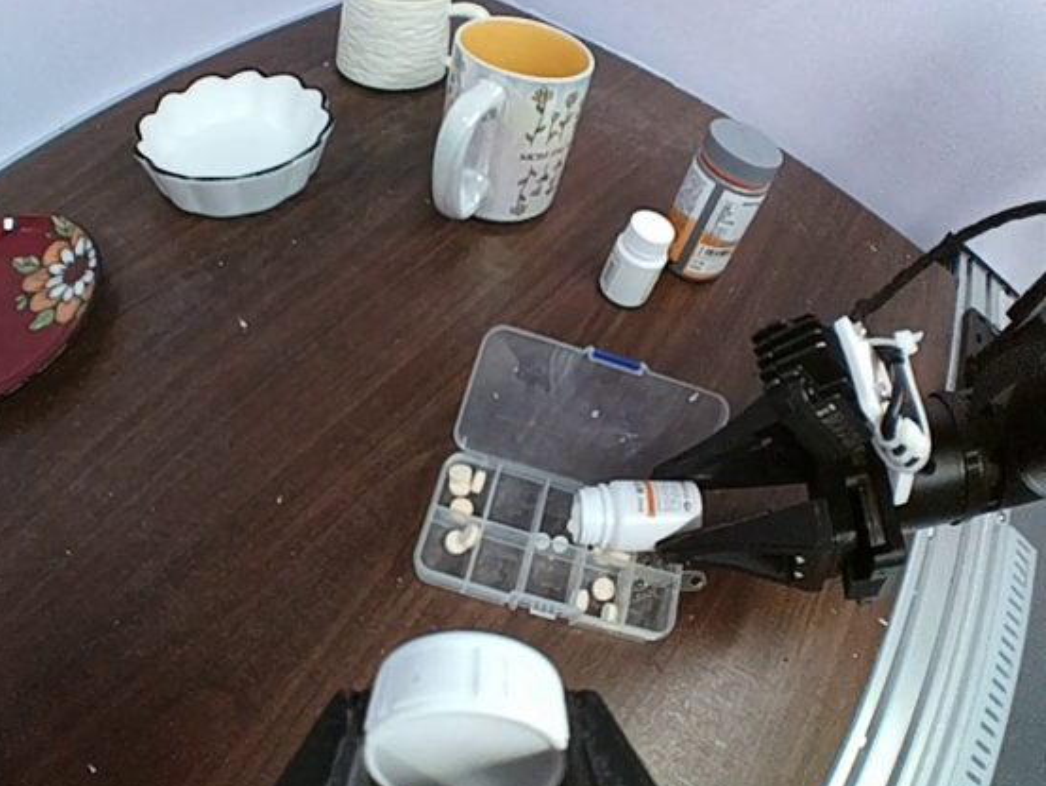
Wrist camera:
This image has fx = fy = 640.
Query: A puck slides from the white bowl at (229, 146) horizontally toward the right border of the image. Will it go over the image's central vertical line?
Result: Yes.
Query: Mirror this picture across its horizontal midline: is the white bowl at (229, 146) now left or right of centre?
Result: Left.
